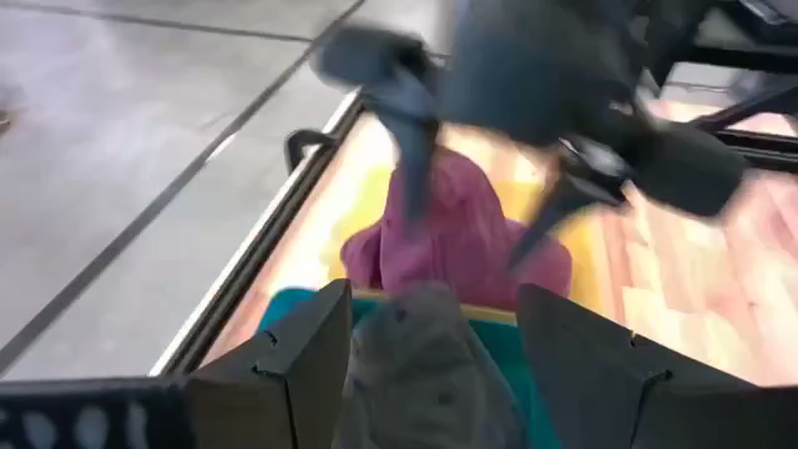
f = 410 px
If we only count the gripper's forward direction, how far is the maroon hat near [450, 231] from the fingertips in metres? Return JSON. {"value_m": 0.233}
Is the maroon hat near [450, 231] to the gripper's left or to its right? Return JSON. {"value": "right"}
